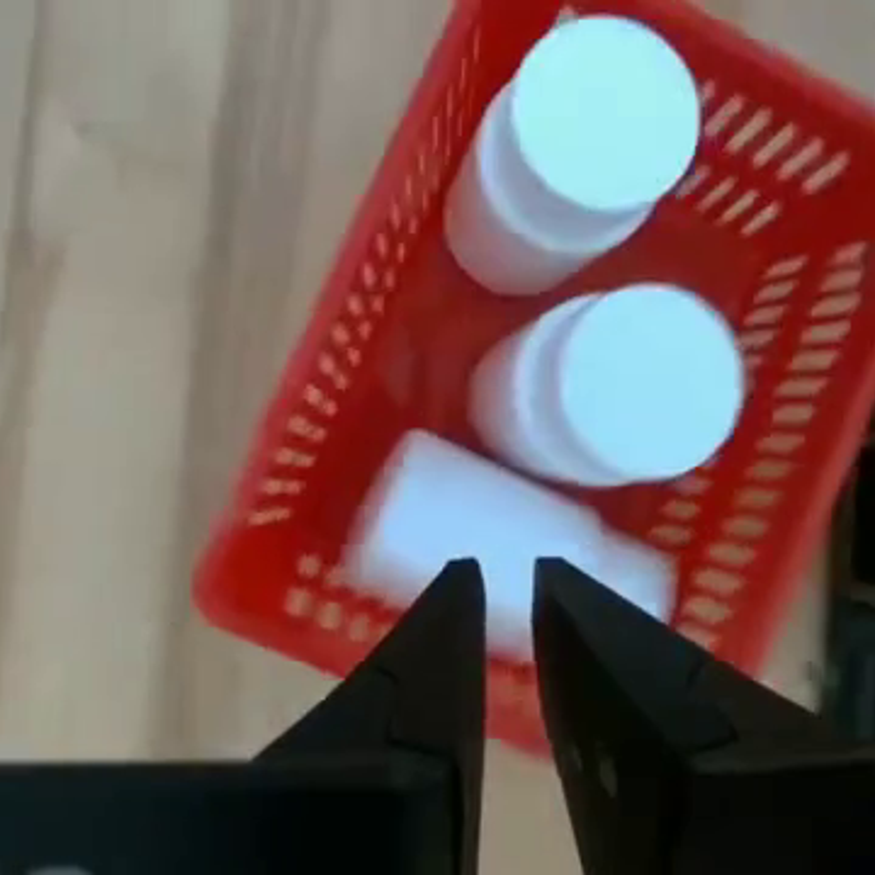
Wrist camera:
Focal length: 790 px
For the TCP to reach the red basket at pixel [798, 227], what translation is needed in the TCP frame? [mm]
Answer:
right: 80 mm, then up: 40 mm, then forward: 102 mm
